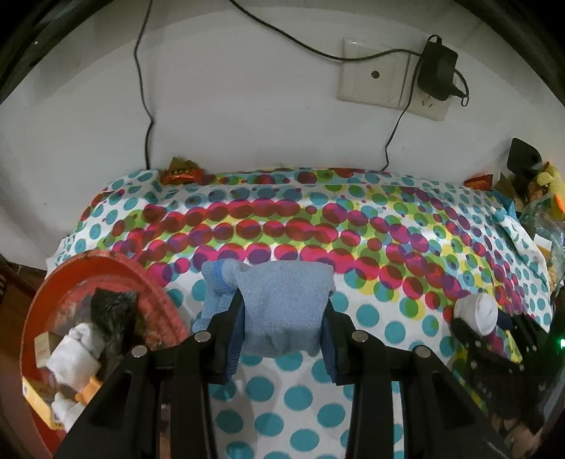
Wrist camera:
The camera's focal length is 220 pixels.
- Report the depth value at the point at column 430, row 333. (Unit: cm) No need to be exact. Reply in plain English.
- The camera is 17 cm from the point at column 430, row 333.
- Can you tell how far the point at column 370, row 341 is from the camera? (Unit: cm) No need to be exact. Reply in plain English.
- It's 7 cm away.
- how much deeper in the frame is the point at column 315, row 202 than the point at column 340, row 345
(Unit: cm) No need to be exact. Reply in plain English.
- The point at column 315, row 202 is 21 cm farther back.
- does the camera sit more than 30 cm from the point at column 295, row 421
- No.
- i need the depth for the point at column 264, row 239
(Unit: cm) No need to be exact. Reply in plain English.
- Around 25 cm.
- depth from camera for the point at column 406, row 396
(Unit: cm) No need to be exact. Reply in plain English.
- It's roughly 5 cm from the lens.
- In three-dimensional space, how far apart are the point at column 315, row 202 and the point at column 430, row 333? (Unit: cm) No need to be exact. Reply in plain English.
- My estimate is 21 cm.
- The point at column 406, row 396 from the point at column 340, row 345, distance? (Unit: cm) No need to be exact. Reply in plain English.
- My estimate is 3 cm.
